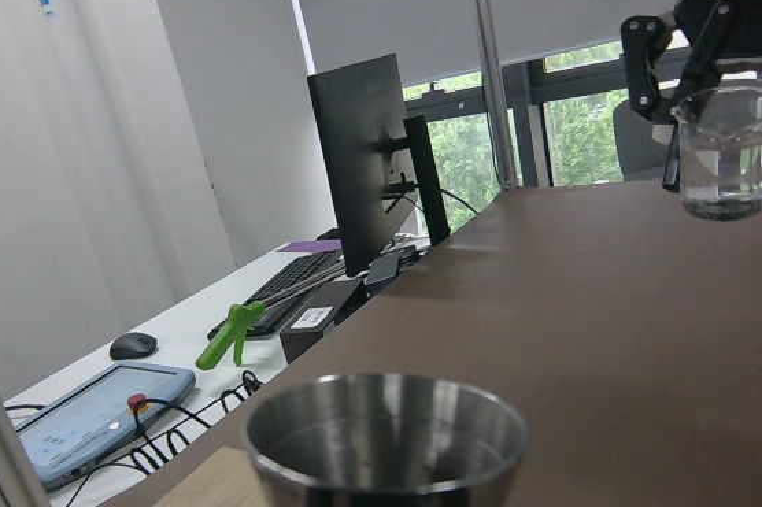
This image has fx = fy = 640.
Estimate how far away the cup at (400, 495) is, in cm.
21.9
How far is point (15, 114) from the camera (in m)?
2.548
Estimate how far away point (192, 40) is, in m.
2.361
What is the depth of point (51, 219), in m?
2.675
